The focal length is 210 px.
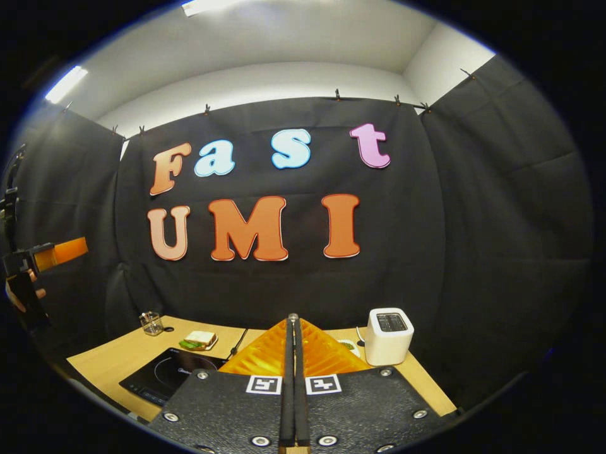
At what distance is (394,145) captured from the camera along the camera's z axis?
0.870 metres

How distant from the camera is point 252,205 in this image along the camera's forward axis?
846 mm

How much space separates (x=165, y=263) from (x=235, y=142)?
0.757 metres

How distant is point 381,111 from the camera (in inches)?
35.00

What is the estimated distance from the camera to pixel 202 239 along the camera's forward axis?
82.4 centimetres

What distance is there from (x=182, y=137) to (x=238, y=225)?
67.8 cm

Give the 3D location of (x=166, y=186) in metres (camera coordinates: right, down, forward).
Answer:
(-0.679, -0.235, 0.824)

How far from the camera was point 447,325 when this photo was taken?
0.671 meters

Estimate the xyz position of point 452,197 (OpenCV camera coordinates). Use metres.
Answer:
(0.742, -0.169, 0.790)

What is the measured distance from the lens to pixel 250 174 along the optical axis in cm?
85.8

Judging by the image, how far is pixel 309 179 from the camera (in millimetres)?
856

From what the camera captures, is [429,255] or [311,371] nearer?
[311,371]

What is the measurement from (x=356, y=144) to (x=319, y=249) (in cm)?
58.7

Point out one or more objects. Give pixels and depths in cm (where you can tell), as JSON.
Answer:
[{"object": "cooktop", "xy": [170, 375]}, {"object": "white toaster", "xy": [389, 335], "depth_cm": 43.1}, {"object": "small plate", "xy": [213, 344], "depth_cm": 57.0}, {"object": "small glass", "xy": [152, 323]}]

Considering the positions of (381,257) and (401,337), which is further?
(381,257)

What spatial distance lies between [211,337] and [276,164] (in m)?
0.858

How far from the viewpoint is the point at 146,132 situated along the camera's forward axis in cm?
82.7
